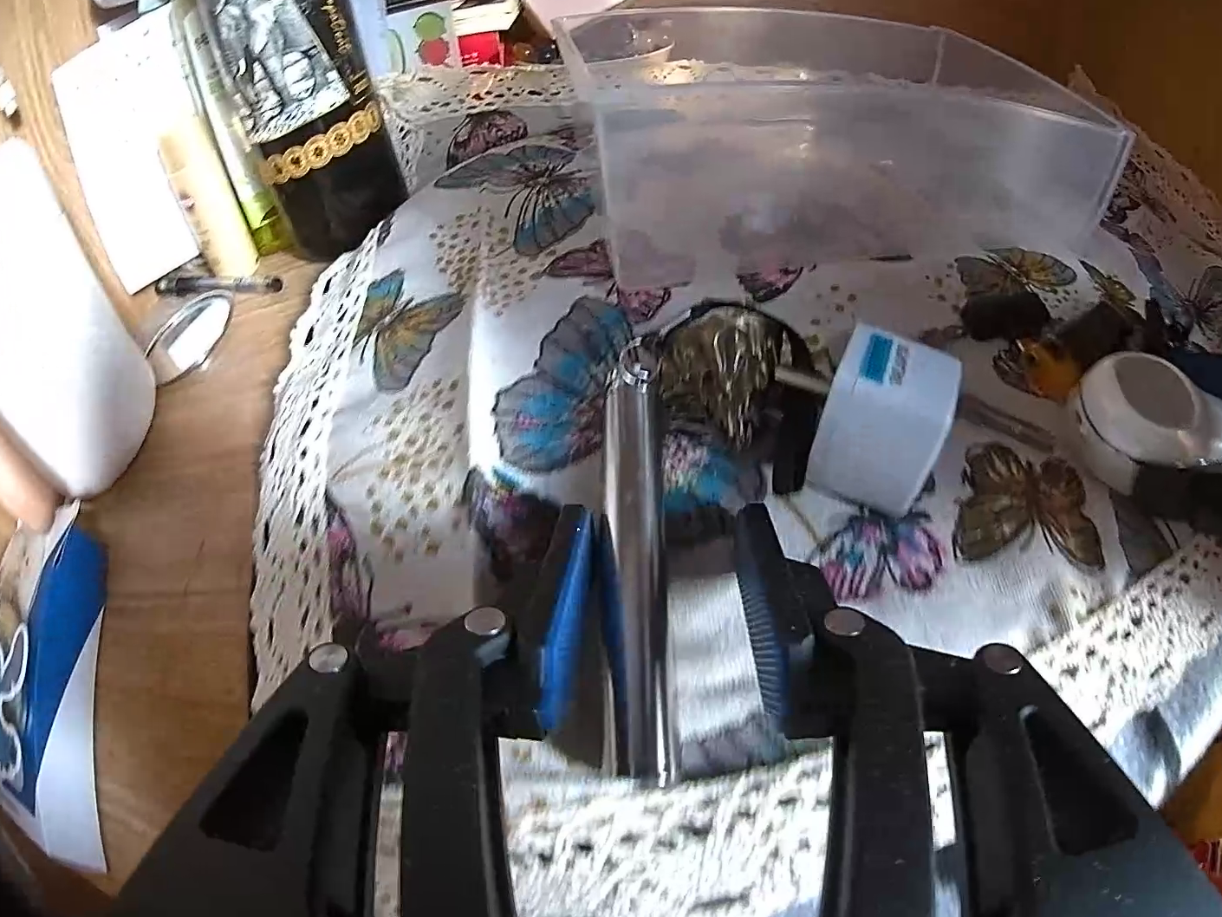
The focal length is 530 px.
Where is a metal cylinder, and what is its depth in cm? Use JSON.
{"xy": [640, 717], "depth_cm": 8.8}
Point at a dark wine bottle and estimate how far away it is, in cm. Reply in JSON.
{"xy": [288, 107], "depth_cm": 16.0}
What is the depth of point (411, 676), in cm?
6.5
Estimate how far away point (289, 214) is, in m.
0.201
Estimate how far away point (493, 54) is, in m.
0.242
